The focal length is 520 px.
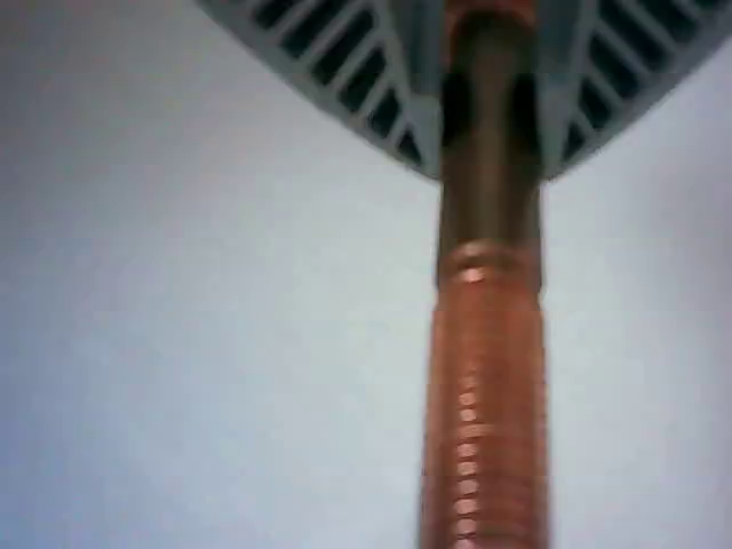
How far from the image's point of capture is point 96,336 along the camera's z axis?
20.3cm

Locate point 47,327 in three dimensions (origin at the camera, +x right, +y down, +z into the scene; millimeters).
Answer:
(-122, 20, 199)

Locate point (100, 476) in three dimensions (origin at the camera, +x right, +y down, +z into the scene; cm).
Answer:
(-11.9, 9.0, 23.2)

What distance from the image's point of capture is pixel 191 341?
0.678 feet

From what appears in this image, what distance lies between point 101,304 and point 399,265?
115 mm

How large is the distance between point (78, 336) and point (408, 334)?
0.130 m

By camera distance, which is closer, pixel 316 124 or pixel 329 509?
pixel 316 124

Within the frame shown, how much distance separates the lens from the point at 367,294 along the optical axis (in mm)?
204

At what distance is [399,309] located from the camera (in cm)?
20.8

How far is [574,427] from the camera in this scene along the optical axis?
241 millimetres

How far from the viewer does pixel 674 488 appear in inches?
10.16

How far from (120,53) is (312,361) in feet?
0.427

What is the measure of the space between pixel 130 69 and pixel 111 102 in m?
0.013

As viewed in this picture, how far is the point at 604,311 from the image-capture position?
215 mm

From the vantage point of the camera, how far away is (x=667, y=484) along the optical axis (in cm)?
25.7
